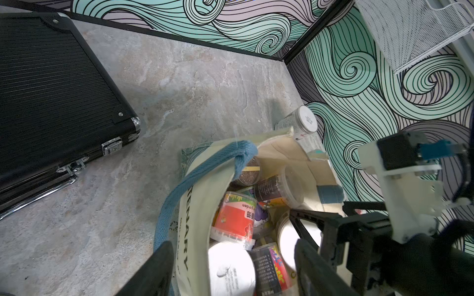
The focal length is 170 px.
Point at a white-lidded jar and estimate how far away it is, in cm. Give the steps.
Location: (302, 118)
Edge pixels: (289, 114), (305, 136)
Apparent span = sqrt((305 - 289)**2 + (136 - 114)**2) = 27 px
True span ~ 8.0 cm
Distance from the camera = focal length * true span / apparent span = 170 * 8.0 / 27 = 50.4 cm
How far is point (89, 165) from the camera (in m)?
0.27
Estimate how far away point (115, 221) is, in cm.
26.0
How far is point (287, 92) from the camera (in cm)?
68.9
